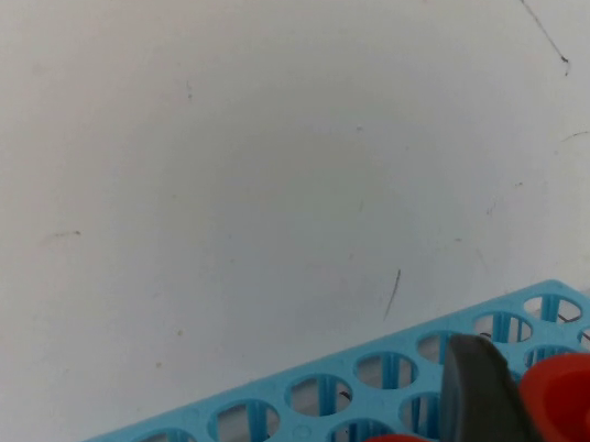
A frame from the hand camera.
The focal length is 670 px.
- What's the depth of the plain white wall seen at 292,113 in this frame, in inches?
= 10.6
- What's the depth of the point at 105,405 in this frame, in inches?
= 10.8
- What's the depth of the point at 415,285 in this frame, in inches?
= 13.4
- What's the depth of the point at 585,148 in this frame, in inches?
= 14.6
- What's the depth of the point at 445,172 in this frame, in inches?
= 12.7
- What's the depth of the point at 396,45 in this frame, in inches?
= 11.2
